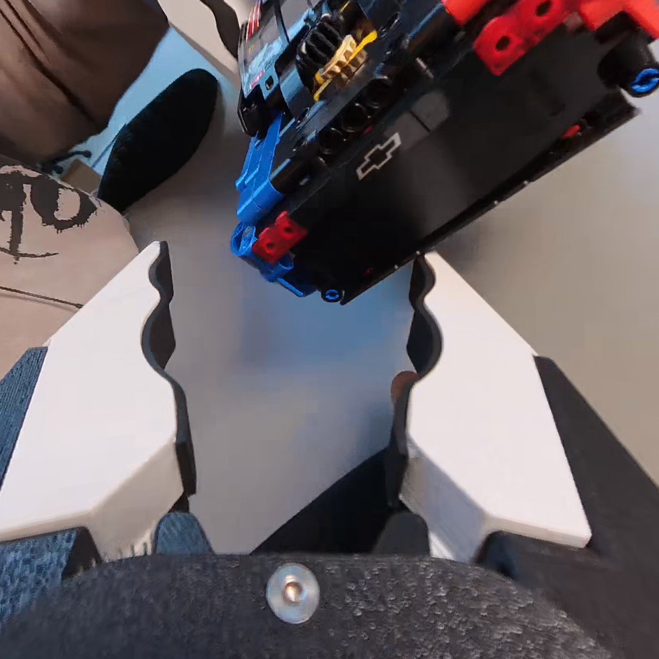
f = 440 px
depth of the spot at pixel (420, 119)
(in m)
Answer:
The spot at pixel (420, 119) sits about 0.10 metres away.
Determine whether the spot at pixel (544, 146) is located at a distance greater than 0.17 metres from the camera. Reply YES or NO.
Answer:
NO
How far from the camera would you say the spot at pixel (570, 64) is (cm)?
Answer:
The camera is 9 centimetres from the spot at pixel (570, 64).
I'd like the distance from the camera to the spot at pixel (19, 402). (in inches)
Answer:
Roughly 3 inches from the viewpoint.
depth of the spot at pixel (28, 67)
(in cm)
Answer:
The camera is 31 centimetres from the spot at pixel (28, 67).
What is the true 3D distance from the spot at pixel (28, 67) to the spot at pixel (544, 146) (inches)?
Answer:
Estimated: 15 inches.
